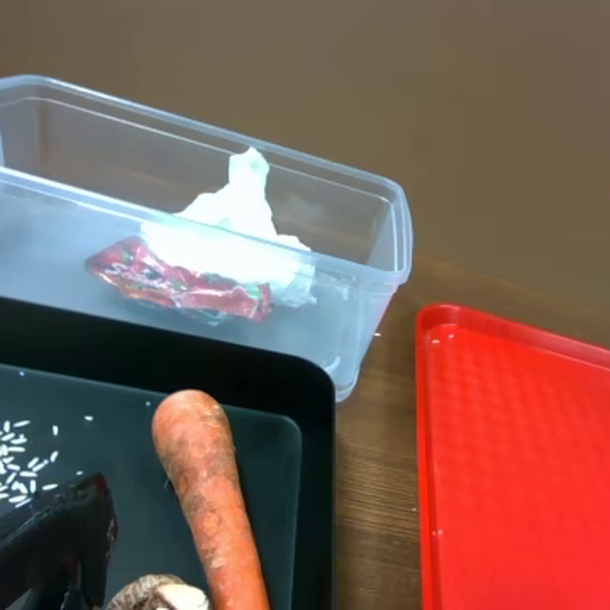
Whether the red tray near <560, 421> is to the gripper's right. Yes
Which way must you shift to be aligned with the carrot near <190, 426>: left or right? Left, no doubt.
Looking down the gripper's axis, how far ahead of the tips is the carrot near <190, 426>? 0.147 metres in the pointing direction.
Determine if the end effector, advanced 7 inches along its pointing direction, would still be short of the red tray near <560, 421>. Yes
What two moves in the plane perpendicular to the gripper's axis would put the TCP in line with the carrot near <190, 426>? Shift 0.096 metres left and 0.101 metres down.
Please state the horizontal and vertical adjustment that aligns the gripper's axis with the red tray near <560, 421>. You'd move 0.137 metres right and 0.199 metres down.
